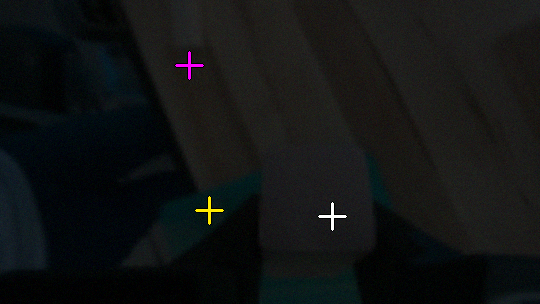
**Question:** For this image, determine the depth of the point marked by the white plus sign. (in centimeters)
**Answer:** 7.7cm

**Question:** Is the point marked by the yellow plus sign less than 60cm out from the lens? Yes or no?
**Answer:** Yes

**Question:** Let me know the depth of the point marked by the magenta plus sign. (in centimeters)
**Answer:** 30.7cm

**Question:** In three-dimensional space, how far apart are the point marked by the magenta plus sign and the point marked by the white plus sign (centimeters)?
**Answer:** 27.1cm

